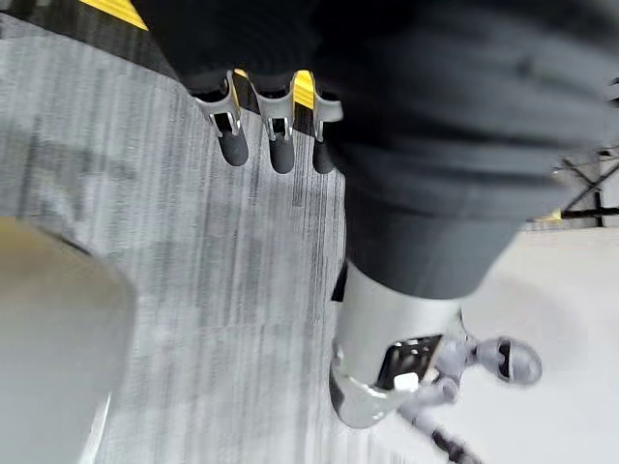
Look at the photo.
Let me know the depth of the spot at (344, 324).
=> 9.8 cm
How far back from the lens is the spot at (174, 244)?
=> 55.6 cm
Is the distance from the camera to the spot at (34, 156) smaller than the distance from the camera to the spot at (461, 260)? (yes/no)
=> no
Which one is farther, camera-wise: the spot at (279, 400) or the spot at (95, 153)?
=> the spot at (279, 400)
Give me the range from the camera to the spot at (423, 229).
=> 6.5 cm
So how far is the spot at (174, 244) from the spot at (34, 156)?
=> 23.8 cm
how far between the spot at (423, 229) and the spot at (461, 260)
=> 1.3 cm
